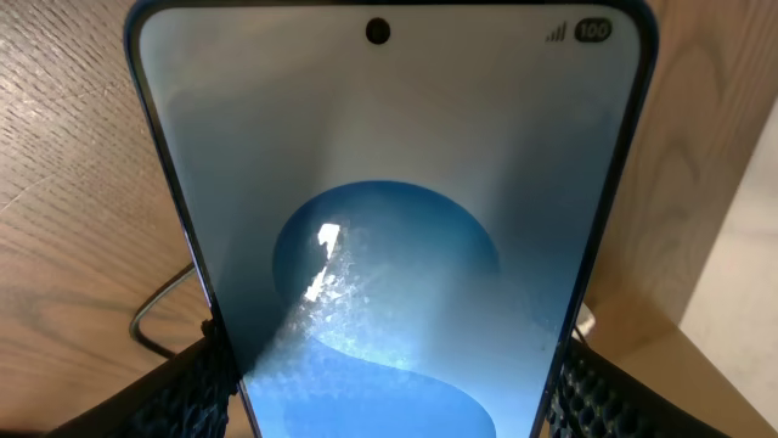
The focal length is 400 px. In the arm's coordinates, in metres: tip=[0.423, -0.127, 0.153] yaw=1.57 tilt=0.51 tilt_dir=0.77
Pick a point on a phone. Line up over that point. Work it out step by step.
Phone: at (393, 139)
Going straight down, the gripper lands at: (388, 359)
Error right in the image: about 0.005 m
Error up in the image: about 0.055 m
Image right, in the arm's axes = (cos(yaw), sin(yaw)) = (cos(1.57), sin(1.57)) = (0.001, 1.000)
Image up, in the arm's axes = (-sin(yaw), cos(yaw)) = (-1.000, 0.001)
Move = error right * image right + error up * image up = 0.005 * (0.001, 1.000) + 0.055 * (-1.000, 0.001) = (-0.055, 0.005) m
New position = tip + move = (0.423, -0.127) + (-0.055, 0.005) = (0.368, -0.122) m
Distance to move = sqrt((-0.055)^2 + 0.005^2) = 0.055 m
Lined up before moving (within 0.02 m)? 0.055 >= 0.02, so no
